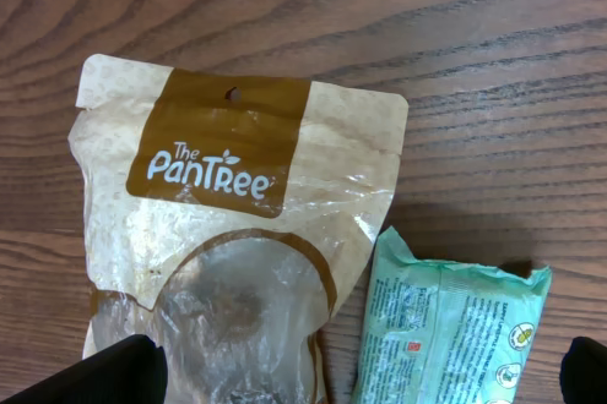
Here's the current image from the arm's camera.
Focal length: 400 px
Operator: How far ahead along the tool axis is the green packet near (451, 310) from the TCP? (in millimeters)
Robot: About 63 millimeters
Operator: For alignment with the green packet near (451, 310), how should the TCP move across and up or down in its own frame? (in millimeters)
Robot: 43 millimeters to the right, 36 millimeters down
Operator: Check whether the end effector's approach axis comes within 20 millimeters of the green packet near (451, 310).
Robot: No
